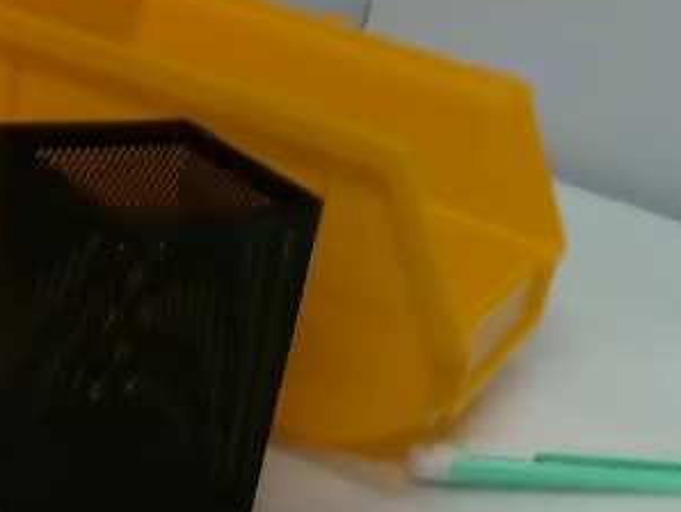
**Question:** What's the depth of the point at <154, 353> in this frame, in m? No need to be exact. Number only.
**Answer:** 0.39

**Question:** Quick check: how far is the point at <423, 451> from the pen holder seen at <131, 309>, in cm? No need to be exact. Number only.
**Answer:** 15

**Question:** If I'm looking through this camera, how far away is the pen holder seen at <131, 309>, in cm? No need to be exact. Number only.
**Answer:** 38

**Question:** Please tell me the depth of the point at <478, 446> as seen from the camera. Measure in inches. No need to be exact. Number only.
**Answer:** 21

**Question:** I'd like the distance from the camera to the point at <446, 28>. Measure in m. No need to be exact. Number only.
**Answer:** 0.92

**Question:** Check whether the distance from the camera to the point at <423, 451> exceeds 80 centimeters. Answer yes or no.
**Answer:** No.

